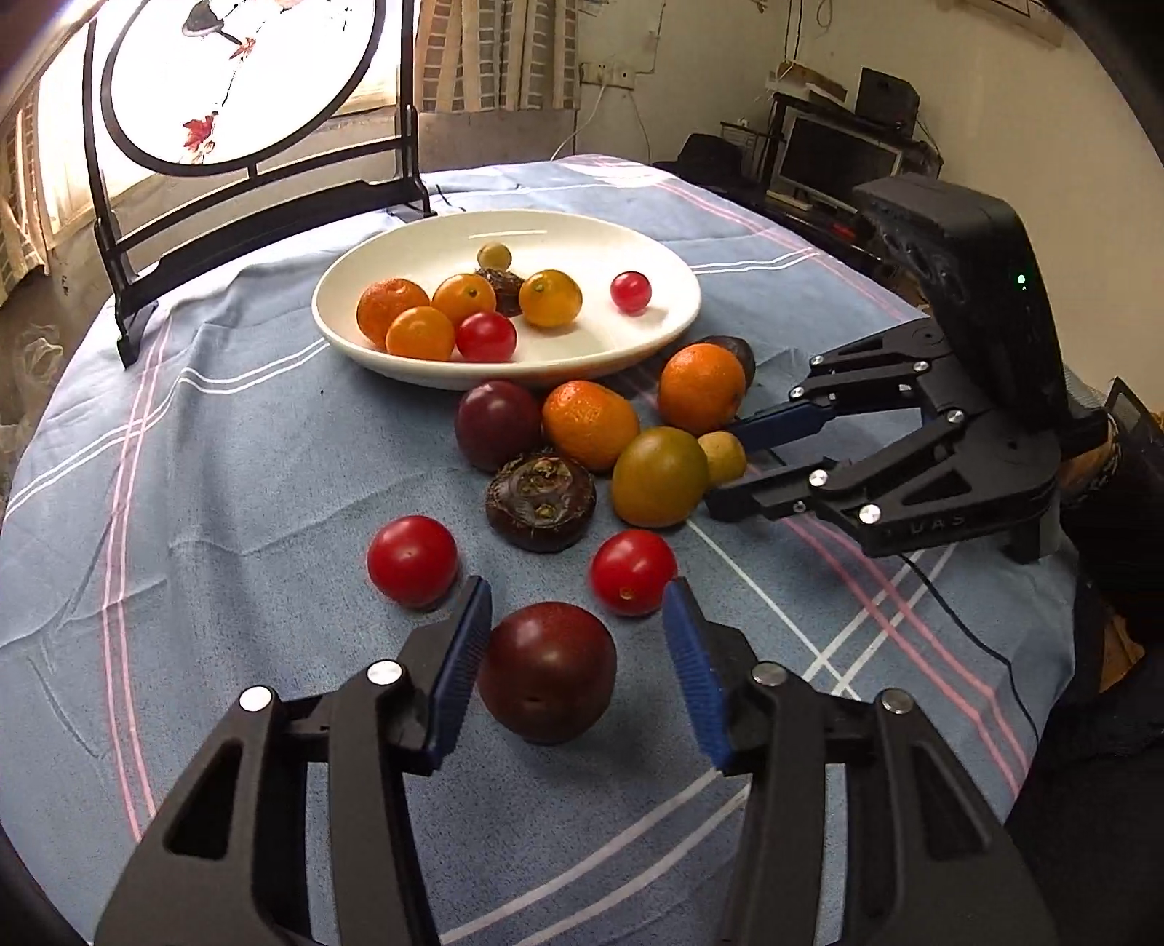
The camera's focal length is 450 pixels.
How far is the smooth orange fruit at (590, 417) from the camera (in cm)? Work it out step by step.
Actual size ≈ 3.4 cm
Endpoints: (567, 455), (609, 389)
Apparent size = √((609 - 567)² + (455 - 389)²) = 78 px
Depth = focal length · actual size / apparent size = 450 · 3.4 / 78 = 19.6 cm
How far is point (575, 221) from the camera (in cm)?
34.5
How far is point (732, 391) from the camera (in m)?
0.197
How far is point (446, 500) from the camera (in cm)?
17.9
